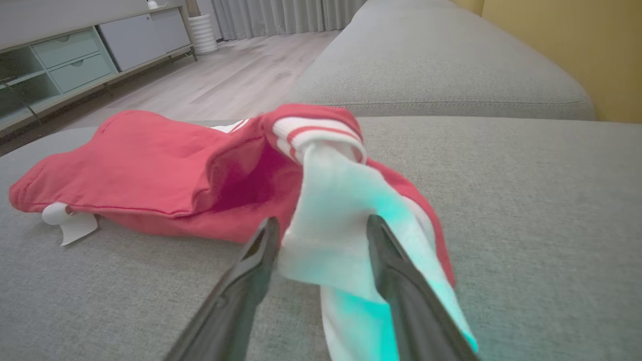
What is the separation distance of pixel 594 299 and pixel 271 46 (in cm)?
321.3

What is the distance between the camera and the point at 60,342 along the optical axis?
12.4 centimetres

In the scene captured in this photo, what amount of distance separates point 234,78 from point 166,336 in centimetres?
215.9

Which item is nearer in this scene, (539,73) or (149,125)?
(149,125)

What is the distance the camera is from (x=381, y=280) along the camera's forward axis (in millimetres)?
81

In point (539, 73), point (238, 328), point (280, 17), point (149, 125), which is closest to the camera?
point (238, 328)

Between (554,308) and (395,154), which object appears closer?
(554,308)

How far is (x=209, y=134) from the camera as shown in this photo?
25.3 centimetres

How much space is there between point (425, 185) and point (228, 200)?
5.34 inches

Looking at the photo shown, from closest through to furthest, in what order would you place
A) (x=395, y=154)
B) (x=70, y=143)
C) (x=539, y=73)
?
(x=395, y=154) < (x=70, y=143) < (x=539, y=73)

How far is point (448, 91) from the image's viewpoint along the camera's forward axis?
0.442 meters

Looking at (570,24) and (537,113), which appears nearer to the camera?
(537,113)

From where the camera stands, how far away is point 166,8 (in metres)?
2.316

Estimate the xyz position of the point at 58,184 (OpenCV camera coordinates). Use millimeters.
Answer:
(-203, 3, 192)

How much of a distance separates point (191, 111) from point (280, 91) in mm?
537

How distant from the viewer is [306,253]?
0.103 metres

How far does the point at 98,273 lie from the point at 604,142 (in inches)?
16.33

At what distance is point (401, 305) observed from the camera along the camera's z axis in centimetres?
7.0

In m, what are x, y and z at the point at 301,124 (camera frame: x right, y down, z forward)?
(-0.007, -0.020, 0.098)

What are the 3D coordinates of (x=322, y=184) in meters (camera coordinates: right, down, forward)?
(0.001, 0.002, 0.092)

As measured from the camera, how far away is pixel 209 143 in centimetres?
24.2

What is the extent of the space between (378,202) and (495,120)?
0.266 metres

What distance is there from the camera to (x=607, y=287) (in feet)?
0.383
